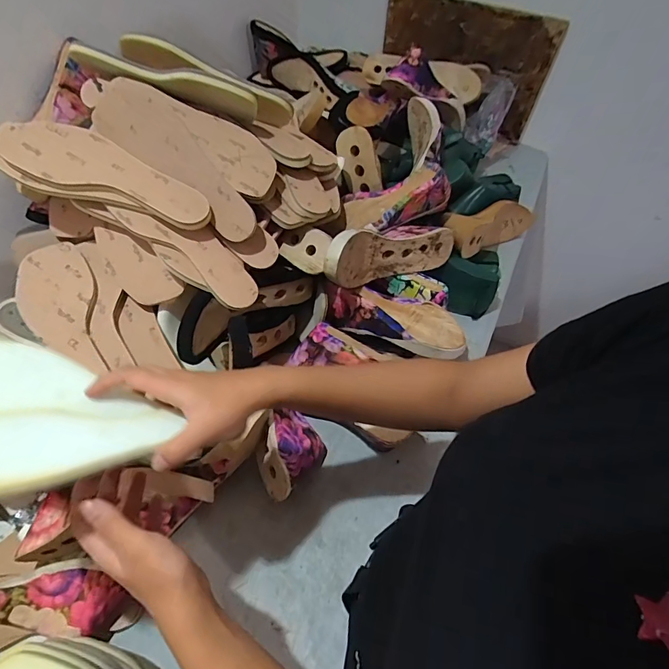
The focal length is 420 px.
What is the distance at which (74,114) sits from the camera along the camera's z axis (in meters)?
0.562

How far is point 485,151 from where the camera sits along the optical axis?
3.071ft

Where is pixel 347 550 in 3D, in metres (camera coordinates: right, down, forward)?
(0.017, 0.275, 0.536)

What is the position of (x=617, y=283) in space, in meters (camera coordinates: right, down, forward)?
(0.843, -0.152, 1.253)

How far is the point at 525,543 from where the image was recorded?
1.395 feet

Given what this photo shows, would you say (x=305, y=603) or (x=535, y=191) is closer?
(x=305, y=603)

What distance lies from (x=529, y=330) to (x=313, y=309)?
37.84 inches

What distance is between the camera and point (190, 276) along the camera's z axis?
523 mm

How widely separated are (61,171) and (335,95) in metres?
0.563

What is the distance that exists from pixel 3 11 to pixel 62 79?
0.096 meters

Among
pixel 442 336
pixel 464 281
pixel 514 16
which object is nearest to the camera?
pixel 442 336

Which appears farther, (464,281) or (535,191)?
(535,191)

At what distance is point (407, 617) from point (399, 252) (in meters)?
0.454

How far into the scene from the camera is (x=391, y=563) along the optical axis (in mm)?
439

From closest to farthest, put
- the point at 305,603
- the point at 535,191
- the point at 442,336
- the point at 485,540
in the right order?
1. the point at 485,540
2. the point at 305,603
3. the point at 442,336
4. the point at 535,191

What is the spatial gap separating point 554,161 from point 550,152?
0.028 meters

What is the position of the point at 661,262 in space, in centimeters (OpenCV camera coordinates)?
(92.9, -20.5, 119.4)

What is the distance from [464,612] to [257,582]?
0.806 feet

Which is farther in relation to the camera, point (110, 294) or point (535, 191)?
point (535, 191)

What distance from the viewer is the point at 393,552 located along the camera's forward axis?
17.45 inches

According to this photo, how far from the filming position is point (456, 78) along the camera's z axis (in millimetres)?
883

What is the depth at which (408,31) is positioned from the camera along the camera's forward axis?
0.962 m

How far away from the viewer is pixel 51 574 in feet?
1.515
